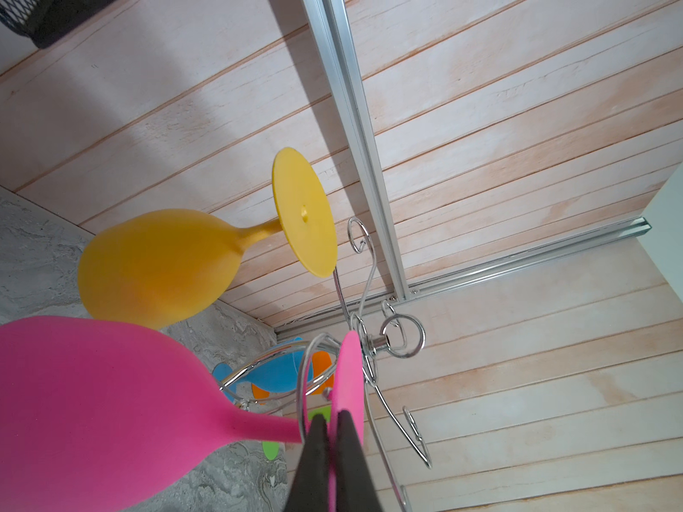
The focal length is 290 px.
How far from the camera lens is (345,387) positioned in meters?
0.097

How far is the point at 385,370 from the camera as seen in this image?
0.748m

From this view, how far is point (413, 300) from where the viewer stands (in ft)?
2.581

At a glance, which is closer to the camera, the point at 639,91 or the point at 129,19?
the point at 129,19

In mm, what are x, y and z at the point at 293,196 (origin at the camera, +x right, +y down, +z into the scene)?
(-29, -32, 169)

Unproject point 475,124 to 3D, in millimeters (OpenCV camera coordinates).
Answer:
(187, -172, 416)

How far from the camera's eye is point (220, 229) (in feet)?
0.657

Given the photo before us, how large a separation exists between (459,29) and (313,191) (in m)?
0.250

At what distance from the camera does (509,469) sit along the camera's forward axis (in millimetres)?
611

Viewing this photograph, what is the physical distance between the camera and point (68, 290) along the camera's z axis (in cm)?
32.1

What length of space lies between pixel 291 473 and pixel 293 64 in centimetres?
80.3

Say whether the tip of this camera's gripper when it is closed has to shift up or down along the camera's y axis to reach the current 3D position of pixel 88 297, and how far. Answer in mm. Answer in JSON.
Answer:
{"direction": "up", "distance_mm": 25}

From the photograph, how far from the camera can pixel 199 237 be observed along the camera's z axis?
0.193 metres

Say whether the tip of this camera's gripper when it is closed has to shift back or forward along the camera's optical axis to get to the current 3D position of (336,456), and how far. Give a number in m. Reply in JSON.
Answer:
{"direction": "back", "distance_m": 0.019}

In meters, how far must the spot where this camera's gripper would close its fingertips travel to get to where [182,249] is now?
0.153

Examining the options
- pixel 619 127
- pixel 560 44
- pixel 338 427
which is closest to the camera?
pixel 338 427

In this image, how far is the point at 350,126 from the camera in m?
0.307

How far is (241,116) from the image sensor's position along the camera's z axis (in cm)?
32.4

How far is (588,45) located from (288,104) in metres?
0.363

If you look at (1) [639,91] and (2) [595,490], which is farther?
(2) [595,490]

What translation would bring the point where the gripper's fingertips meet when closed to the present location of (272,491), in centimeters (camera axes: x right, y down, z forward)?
(-13.9, 40.2, 48.2)

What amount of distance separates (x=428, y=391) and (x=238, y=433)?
27.03 inches

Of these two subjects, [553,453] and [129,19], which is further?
[553,453]

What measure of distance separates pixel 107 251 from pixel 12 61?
0.619ft

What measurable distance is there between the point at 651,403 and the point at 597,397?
88 millimetres

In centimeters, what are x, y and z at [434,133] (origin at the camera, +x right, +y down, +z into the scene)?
(13.0, -15.9, 41.2)

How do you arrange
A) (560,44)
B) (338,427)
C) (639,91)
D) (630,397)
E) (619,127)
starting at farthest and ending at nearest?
(630,397), (619,127), (639,91), (560,44), (338,427)
